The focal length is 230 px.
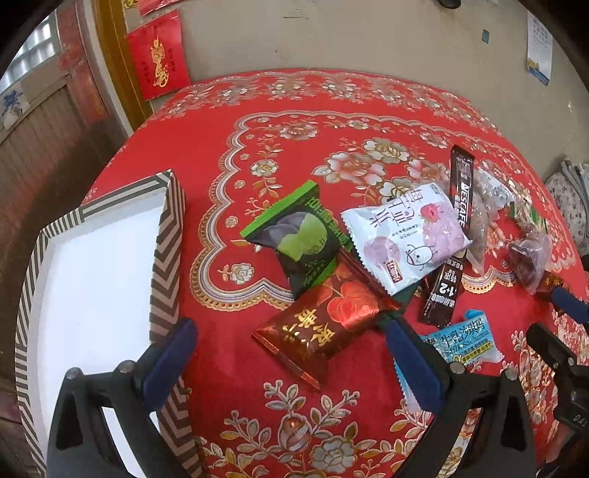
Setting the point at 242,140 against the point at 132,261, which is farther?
the point at 242,140

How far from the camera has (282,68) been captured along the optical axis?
1.443 feet

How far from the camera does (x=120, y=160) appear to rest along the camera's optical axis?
0.257 m

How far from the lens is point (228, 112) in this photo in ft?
0.965

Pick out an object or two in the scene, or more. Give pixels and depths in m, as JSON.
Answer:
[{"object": "red foil packet", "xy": [317, 331], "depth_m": 0.108}, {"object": "striped box", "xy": [166, 235], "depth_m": 0.137}, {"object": "dark Nescafe stick", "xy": [462, 179], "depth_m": 0.136}, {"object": "white packet", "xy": [405, 235], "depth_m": 0.125}, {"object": "green packet", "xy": [298, 239], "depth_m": 0.129}, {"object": "blue packet", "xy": [464, 338], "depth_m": 0.101}]

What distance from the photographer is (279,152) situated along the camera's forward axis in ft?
0.740

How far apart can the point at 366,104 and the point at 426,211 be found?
0.283m

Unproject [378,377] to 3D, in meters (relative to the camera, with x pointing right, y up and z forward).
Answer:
(0.054, -0.076, 0.116)

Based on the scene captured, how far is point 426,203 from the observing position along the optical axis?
0.128 metres

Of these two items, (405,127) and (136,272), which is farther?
(405,127)

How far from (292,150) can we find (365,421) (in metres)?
0.249

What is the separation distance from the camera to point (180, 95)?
1.269 feet

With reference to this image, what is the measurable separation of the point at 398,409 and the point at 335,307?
0.082 metres

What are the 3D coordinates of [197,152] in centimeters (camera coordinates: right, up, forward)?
(-11.3, 12.2, 23.7)

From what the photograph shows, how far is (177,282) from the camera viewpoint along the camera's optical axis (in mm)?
144

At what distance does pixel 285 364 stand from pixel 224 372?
3.8cm

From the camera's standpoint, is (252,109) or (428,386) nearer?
(428,386)

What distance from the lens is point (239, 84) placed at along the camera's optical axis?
1.233 feet
